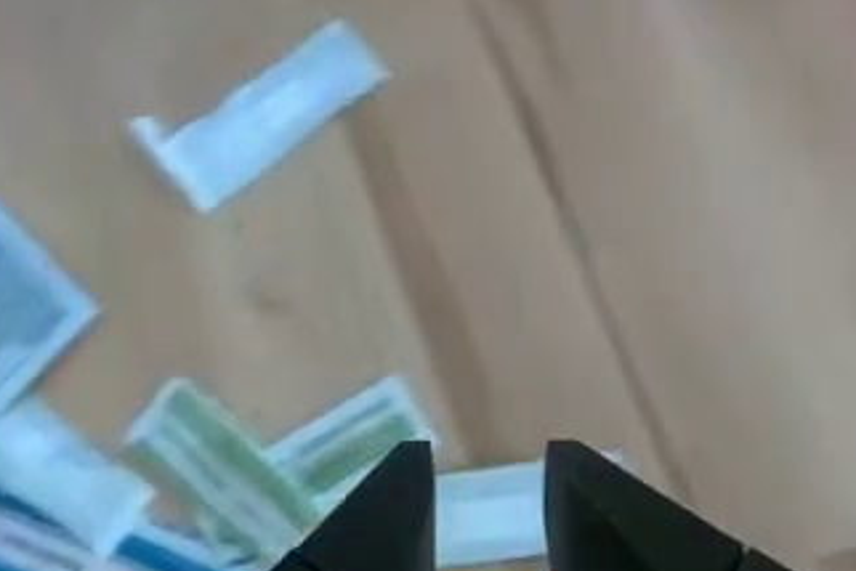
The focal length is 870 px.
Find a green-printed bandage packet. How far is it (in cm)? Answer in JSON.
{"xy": [192, 447], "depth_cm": 21.6}
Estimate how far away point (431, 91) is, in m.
0.227
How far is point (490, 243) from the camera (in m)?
0.220
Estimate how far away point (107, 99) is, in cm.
23.2
